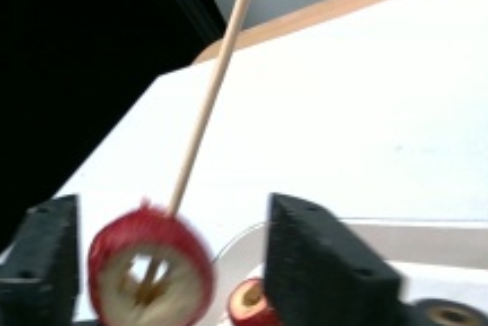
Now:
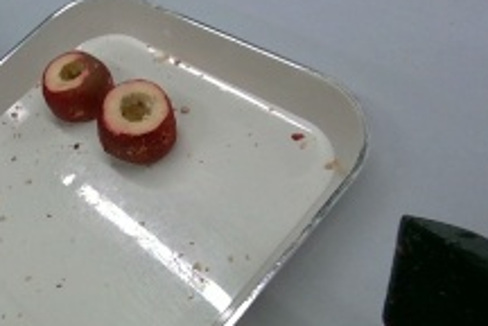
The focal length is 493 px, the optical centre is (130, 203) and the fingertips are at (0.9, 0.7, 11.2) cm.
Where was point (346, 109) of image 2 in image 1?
out of view
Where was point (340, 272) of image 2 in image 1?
out of view
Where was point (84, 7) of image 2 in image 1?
[246, 241]
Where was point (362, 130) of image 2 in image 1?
out of view
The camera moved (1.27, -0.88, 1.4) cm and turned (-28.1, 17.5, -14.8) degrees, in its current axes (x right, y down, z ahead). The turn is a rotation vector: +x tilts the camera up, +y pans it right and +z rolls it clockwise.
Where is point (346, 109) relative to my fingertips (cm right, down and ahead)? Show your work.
Match in image 1: out of view, so can't triangulate
Depth by eye: about 16.2 cm
Right of the camera = (x - centre x) * depth / focal length = (346 - 130) * 16.2 / 493 = 7.1 cm
Down from the camera = (y - centre y) * depth / focal length = (109 - 203) * 16.2 / 493 = -3.1 cm
From the fingertips = (right, down, depth) - fingertips = (7.1, -3.1, 16.2) - (0.9, 0.7, 11.2) = (6.2, -3.8, 5.0) cm
Would closing now pinch that exact spot? no
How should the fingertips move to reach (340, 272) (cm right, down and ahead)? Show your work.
Match in image 1: out of view, so can't triangulate
Depth by eye: about 15.3 cm
Right of the camera = (x - centre x) * depth / focal length = (340 - 130) * 15.3 / 493 = 6.5 cm
Down from the camera = (y - centre y) * depth / focal length = (272 - 203) * 15.3 / 493 = 2.1 cm
From the fingertips = (right, down, depth) - fingertips = (6.5, 2.1, 15.3) - (0.9, 0.7, 11.2) = (5.6, 1.4, 4.1) cm
Would closing now pinch that exact spot? no
